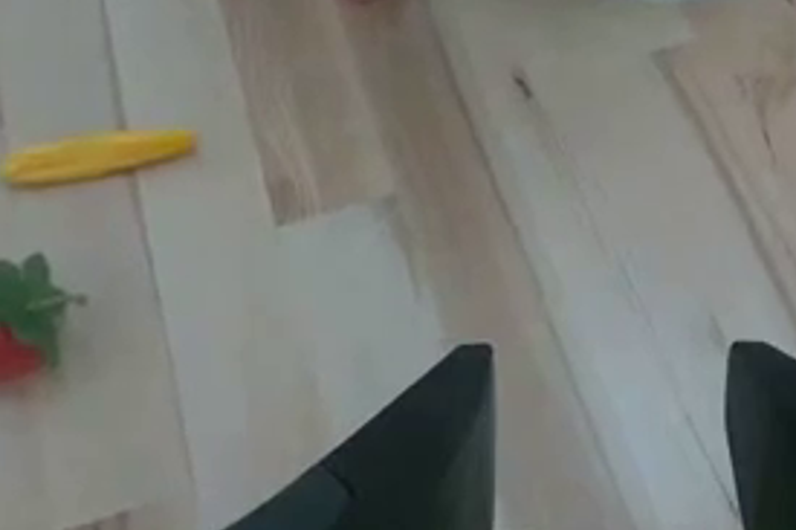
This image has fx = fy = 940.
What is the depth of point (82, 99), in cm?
35.7
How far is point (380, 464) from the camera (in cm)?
7.4
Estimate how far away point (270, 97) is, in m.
0.359
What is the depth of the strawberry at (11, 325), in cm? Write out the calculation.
Physical size ≈ 3.6 cm
Opposite edges: (11, 265), (11, 380)
Apparent size = 380 - 265 = 115 px
Distance from the camera = focal length × physical size / apparent size = 940 × 3.6 / 115 = 29.4 cm
